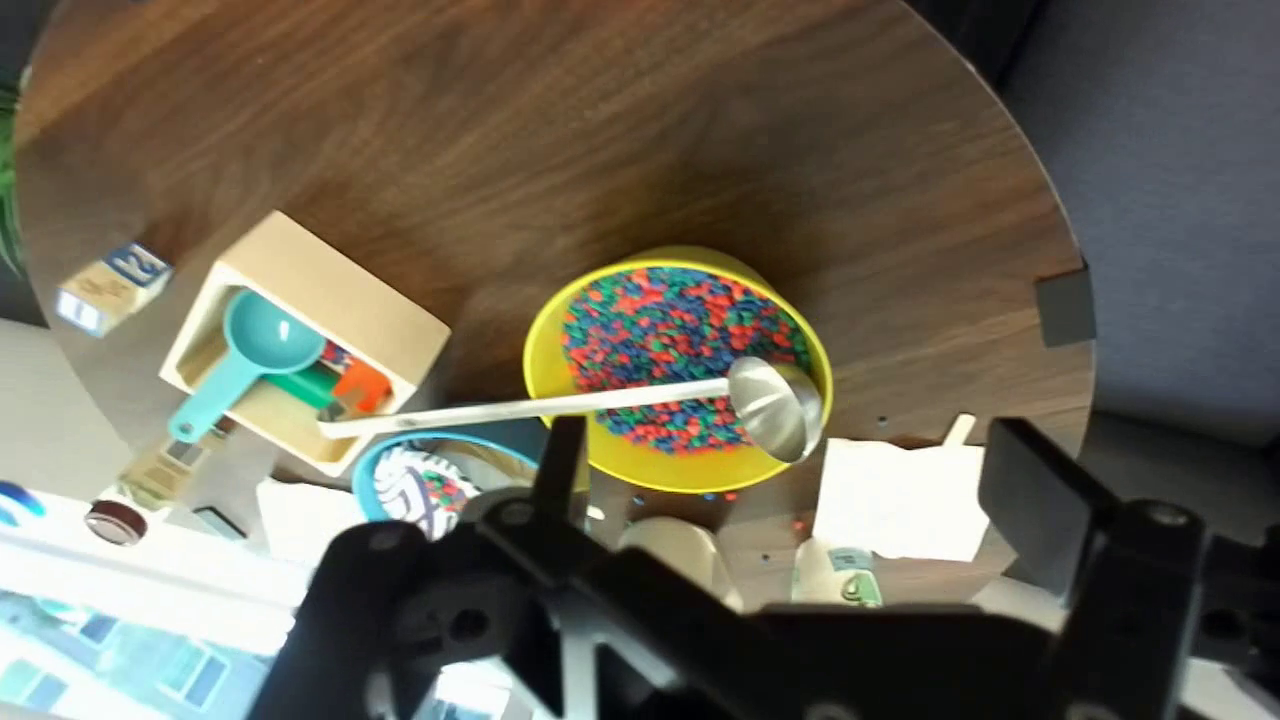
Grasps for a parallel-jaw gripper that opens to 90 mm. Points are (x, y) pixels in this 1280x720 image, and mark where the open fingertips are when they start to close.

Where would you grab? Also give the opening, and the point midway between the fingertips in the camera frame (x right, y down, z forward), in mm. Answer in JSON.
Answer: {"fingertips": [[76, 266], [158, 308]], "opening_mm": 53, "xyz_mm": [-347, -49, 482]}

